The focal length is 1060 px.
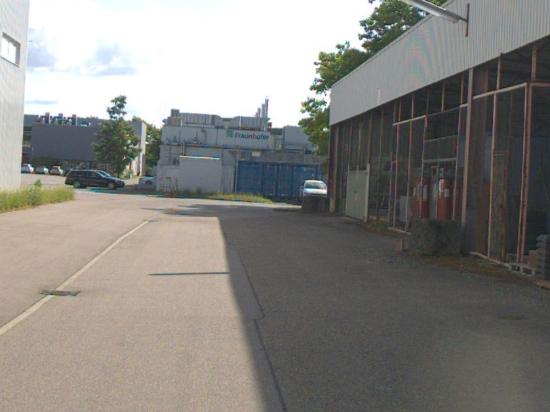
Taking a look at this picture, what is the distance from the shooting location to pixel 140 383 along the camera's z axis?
788cm

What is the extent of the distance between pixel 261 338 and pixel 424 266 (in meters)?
10.3

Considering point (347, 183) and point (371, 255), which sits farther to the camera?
point (347, 183)

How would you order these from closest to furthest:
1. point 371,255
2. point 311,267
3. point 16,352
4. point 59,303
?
point 16,352 → point 59,303 → point 311,267 → point 371,255

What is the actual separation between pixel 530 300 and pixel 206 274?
5088 mm

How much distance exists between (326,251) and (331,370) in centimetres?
1467

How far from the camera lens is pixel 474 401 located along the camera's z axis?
7651 mm

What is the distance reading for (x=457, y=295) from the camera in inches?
583

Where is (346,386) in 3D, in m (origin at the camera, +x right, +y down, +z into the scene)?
(0.52, 1.26, 7.82)

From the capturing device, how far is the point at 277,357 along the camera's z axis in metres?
8.99

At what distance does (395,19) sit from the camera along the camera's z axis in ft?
178

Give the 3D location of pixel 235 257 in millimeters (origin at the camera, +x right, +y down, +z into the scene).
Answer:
(-781, 940, 20529)

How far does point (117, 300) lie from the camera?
13342 mm

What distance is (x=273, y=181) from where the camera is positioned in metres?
77.9

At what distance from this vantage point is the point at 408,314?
1240cm

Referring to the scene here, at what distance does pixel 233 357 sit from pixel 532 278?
981 cm

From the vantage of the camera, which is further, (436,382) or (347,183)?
(347,183)

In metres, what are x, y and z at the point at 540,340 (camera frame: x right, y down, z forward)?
(2.62, 1.27, 10.74)

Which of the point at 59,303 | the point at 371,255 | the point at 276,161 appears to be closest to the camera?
the point at 59,303

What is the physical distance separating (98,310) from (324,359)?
3.90 metres

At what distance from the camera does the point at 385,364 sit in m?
8.83

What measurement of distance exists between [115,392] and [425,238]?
15.7 m

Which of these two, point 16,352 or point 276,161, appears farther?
point 276,161
